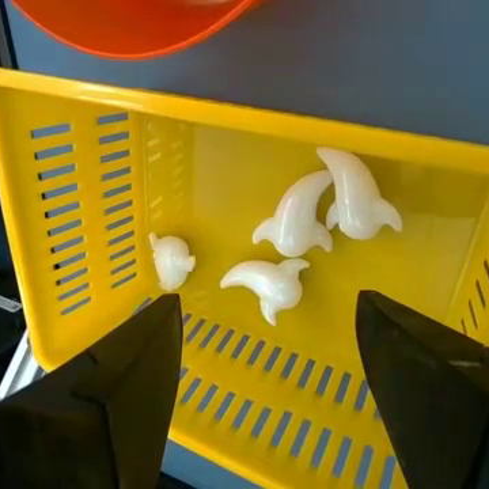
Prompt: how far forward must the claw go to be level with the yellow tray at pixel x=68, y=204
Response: Approximately 5.6 centimetres.

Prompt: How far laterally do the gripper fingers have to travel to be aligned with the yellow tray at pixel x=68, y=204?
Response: Just about 6.7 centimetres to the left.

